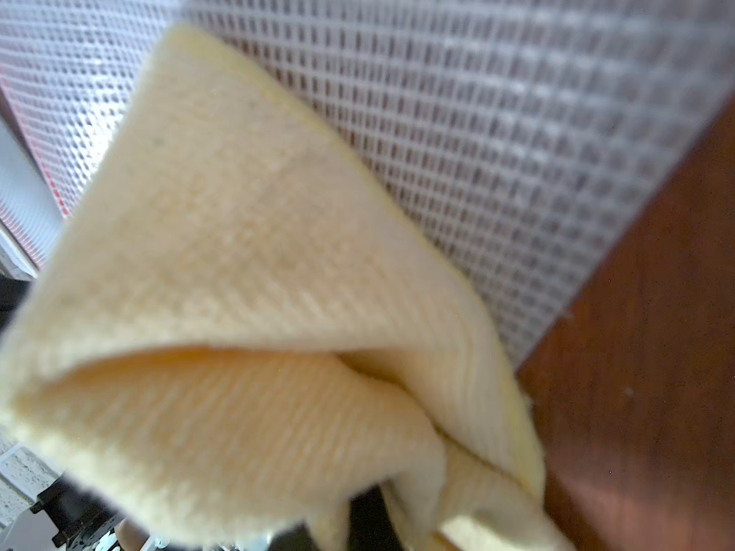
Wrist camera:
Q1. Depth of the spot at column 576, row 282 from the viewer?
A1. Close to 0.052 m.

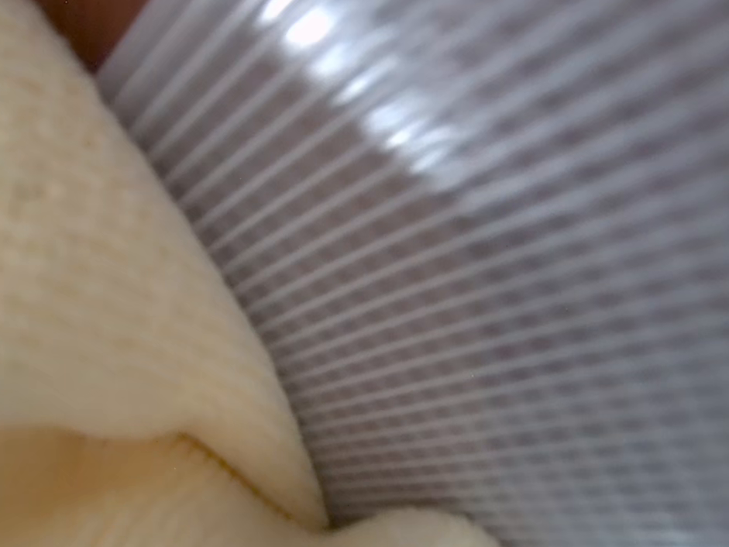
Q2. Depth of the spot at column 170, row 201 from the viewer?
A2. Close to 0.068 m.

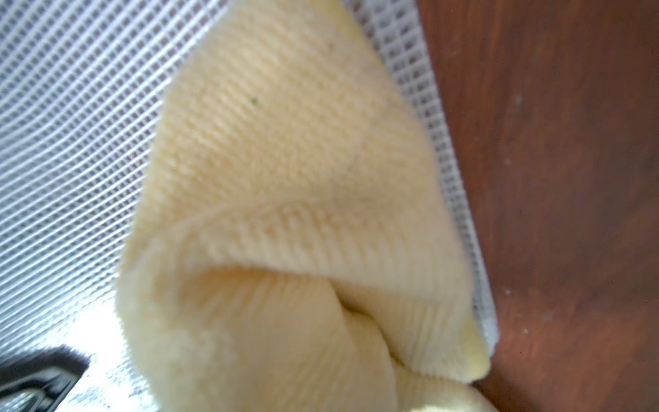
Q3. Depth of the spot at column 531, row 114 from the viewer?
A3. Close to 0.049 m.

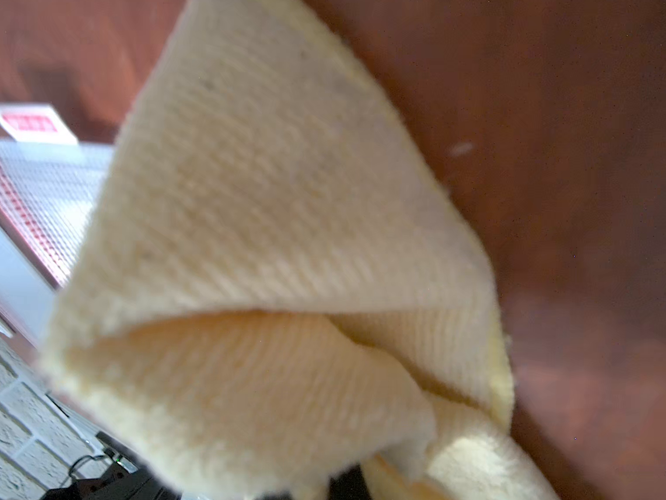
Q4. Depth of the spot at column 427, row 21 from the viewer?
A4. Close to 0.049 m.

